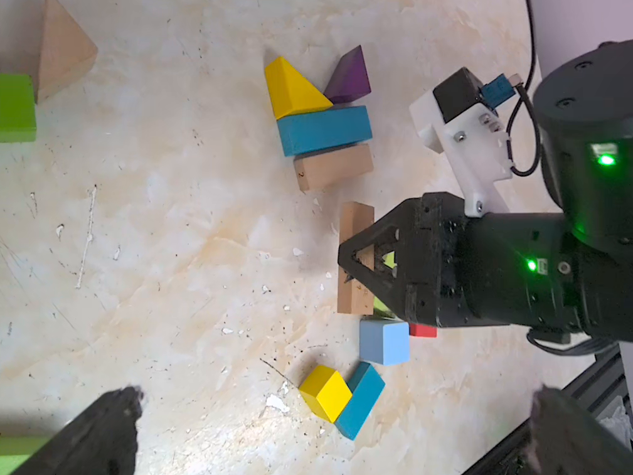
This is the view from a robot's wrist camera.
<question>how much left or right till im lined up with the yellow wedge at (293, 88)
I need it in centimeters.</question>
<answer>2.6 cm to the left</answer>
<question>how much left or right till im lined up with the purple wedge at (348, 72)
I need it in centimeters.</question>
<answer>2.0 cm to the right</answer>
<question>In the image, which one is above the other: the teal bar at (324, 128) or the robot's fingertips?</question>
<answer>The teal bar at (324, 128)</answer>
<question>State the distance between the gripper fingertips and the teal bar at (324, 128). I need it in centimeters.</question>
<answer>27.7 cm</answer>
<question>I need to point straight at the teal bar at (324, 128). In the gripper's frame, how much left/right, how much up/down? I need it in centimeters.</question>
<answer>0.2 cm to the left, then 3.8 cm down</answer>
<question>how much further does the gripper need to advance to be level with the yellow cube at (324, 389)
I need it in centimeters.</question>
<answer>14.8 cm</answer>
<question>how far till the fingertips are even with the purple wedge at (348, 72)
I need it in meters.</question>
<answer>0.304 m</answer>
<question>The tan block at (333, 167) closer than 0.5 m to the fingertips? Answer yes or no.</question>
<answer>Yes</answer>
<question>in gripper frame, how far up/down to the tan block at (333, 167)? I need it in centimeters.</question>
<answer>6.7 cm down</answer>
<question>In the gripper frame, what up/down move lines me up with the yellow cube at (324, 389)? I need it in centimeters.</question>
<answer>18.2 cm down</answer>
